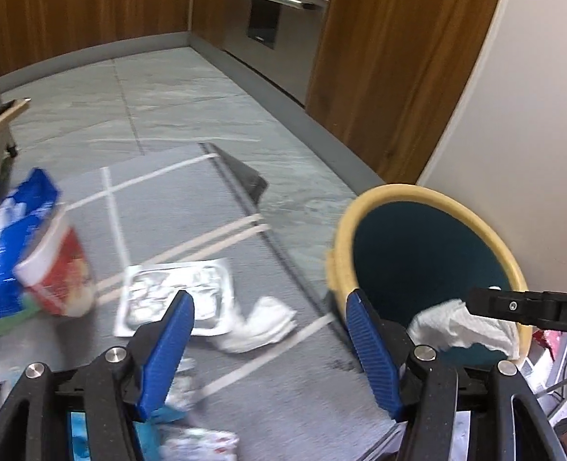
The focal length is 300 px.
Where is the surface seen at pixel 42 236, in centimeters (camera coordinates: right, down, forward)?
(-16.4, 0.5, 15.4)

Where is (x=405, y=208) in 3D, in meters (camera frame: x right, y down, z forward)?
(0.152, -0.027, 0.348)

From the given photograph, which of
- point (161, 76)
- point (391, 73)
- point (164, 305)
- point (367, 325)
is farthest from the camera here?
point (161, 76)

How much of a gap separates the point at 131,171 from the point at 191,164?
7.5 centimetres

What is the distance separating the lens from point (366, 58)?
538 millimetres

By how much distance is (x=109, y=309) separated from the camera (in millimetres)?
215

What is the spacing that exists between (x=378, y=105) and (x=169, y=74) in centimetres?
93.4

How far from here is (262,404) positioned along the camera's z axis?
0.626 feet

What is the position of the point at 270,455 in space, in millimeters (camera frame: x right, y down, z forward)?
(-7, 159, 165)

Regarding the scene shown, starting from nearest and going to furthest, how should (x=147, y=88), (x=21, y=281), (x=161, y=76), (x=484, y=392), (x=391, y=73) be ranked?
(x=484, y=392)
(x=21, y=281)
(x=391, y=73)
(x=147, y=88)
(x=161, y=76)

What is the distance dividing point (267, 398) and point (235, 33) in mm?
1156

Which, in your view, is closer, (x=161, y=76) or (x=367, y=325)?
(x=367, y=325)

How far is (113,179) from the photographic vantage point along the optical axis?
311mm

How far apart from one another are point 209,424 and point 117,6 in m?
1.636

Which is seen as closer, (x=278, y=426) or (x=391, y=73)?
(x=278, y=426)

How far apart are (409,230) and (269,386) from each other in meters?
0.269

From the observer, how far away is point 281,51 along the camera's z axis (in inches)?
30.00

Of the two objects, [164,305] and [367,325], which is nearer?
[367,325]

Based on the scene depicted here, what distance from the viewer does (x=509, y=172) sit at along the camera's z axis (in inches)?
11.61

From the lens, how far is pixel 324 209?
679mm

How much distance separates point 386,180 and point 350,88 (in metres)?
0.223

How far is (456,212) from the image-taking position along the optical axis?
0.340 metres

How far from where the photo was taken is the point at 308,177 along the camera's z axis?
0.747m
